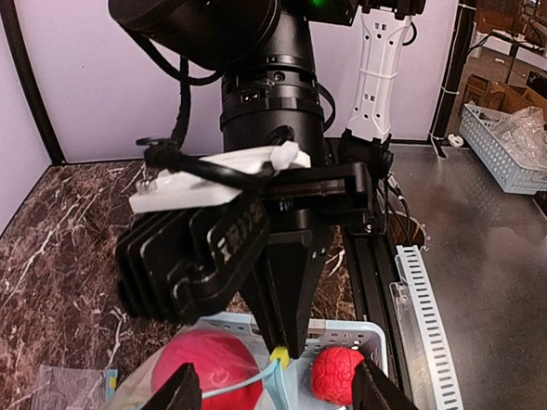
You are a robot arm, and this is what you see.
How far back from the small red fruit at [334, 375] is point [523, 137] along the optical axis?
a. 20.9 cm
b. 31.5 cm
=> b.
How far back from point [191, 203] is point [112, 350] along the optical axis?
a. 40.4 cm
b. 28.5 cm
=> b.
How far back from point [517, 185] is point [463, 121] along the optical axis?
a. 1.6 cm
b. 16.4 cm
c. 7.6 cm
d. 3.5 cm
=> b.
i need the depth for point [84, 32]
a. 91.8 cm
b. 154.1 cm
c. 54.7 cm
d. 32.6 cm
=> c.
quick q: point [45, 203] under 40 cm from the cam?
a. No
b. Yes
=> a.
